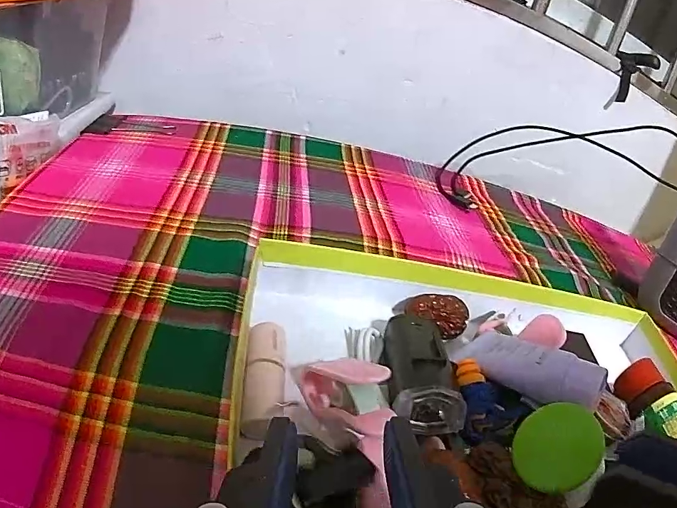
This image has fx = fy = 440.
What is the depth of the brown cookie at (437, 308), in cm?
23.2
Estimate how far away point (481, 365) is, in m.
0.18
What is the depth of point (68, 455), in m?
0.14
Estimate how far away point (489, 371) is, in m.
0.18
